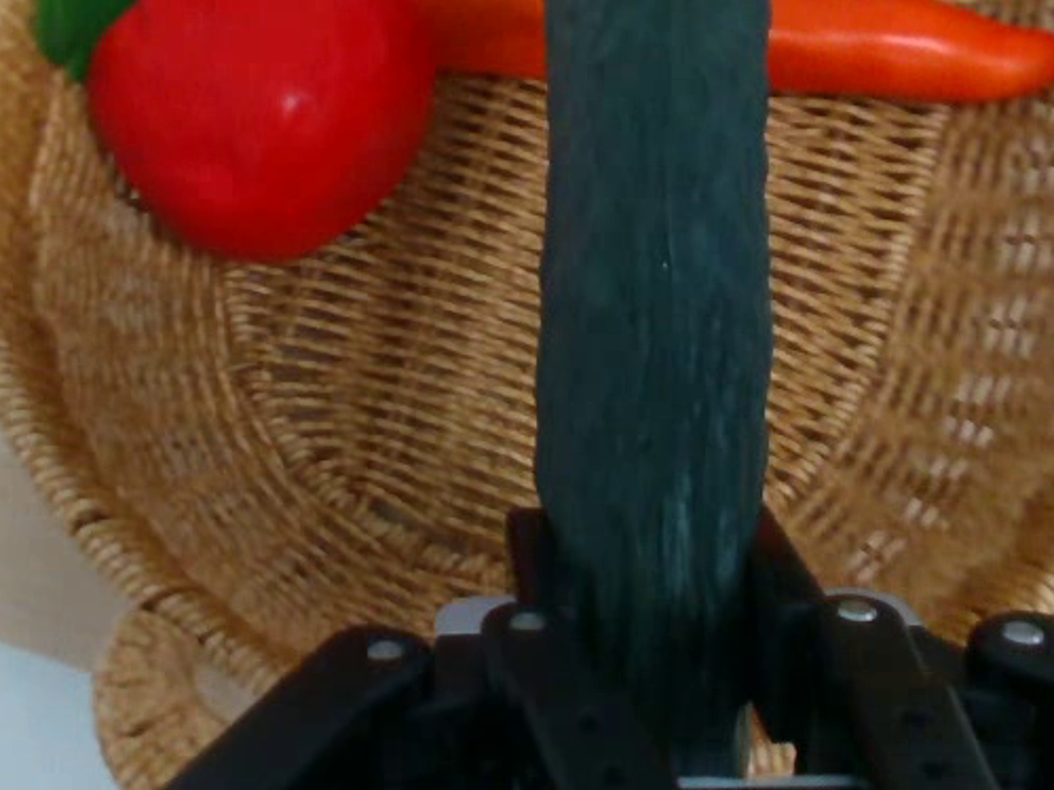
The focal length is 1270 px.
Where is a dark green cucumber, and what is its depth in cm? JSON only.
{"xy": [657, 311], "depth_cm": 16.4}
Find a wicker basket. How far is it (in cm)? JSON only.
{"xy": [286, 459], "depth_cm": 31.8}
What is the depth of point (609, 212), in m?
0.165
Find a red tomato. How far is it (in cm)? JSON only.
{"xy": [265, 83], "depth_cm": 29.3}
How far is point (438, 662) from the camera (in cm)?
15.1
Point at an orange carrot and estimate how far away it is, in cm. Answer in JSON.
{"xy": [881, 34], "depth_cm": 32.1}
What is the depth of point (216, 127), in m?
0.298
